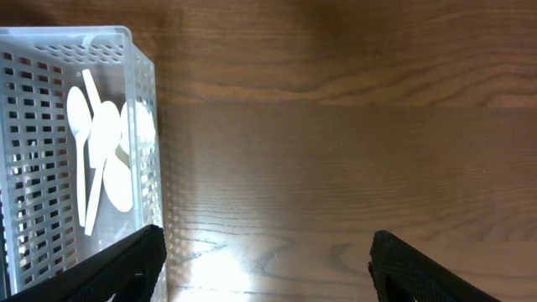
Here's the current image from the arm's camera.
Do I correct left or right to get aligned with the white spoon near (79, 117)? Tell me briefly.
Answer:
Pretty sure it's left.
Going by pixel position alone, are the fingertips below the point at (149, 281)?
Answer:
No.
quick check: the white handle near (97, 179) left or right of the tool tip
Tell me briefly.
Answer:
Looks like left.
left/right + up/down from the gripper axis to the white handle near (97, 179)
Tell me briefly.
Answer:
It's 20 centimeters to the left and 10 centimeters down.
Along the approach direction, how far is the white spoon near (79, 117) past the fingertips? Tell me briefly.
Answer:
23 centimeters more.
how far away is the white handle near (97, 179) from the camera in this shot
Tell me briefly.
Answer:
33 centimeters from the camera.
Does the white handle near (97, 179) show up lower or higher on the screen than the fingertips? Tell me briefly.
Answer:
In the frame, the white handle near (97, 179) appears higher than the fingertips.
